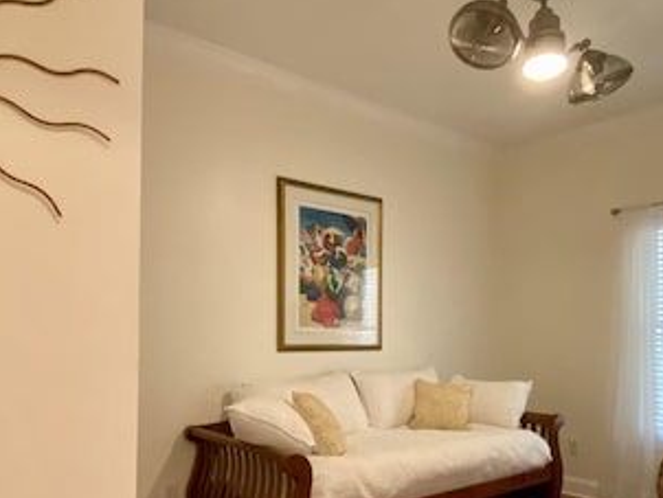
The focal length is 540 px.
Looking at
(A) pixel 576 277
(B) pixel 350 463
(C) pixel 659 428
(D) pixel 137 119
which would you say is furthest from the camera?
(A) pixel 576 277

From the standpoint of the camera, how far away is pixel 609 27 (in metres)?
2.75

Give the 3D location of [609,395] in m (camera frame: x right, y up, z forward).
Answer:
(1.90, -1.03, 3.52)

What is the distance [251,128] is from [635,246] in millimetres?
2544

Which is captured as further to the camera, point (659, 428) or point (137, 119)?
point (659, 428)

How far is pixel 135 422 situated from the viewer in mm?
1025

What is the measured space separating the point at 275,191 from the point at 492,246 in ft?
6.68

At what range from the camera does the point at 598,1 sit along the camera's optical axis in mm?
2556

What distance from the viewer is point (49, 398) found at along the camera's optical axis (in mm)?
939

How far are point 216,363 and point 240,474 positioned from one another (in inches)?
27.2

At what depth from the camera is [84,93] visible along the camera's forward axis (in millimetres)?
1062

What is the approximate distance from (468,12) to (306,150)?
1.49m

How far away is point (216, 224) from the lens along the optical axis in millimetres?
2985

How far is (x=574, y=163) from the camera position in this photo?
4027mm

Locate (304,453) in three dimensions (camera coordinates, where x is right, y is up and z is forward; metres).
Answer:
(-0.11, -0.88, 2.19)

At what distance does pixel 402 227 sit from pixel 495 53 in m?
1.82

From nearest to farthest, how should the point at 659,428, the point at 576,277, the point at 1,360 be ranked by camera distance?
the point at 1,360 → the point at 659,428 → the point at 576,277

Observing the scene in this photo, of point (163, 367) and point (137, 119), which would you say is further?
point (163, 367)

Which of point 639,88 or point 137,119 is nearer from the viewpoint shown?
point 137,119

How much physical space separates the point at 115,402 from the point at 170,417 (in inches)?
71.6

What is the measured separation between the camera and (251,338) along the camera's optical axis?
119 inches

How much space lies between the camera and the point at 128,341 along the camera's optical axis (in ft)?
3.37

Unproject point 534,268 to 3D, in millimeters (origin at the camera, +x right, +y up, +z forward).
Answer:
(1573, -192, 4153)
